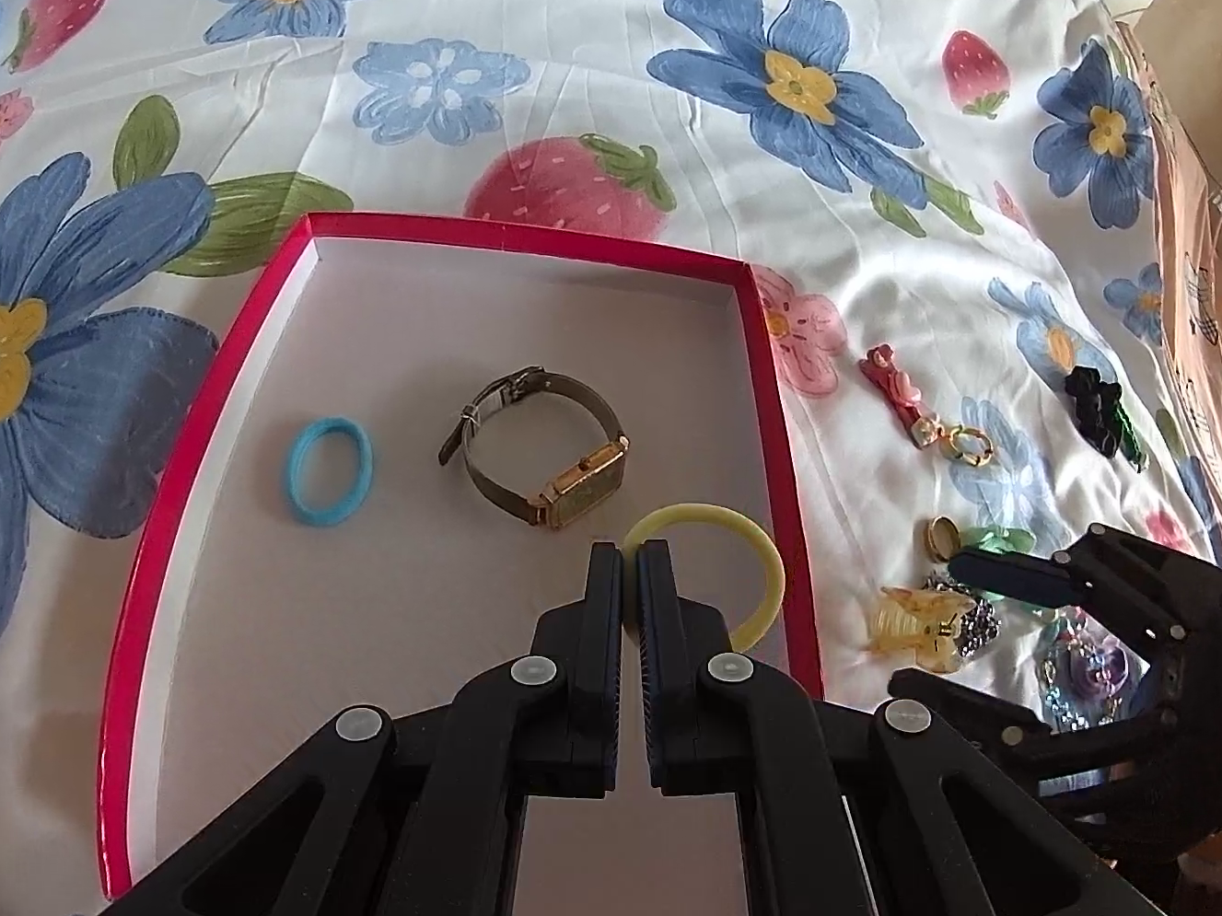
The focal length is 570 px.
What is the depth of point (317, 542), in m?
0.170
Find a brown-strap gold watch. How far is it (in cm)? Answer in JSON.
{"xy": [579, 488], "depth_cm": 18.1}
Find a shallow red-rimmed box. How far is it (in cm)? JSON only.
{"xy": [323, 230], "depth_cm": 22.9}
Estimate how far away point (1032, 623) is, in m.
0.214
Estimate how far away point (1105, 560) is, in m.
0.163
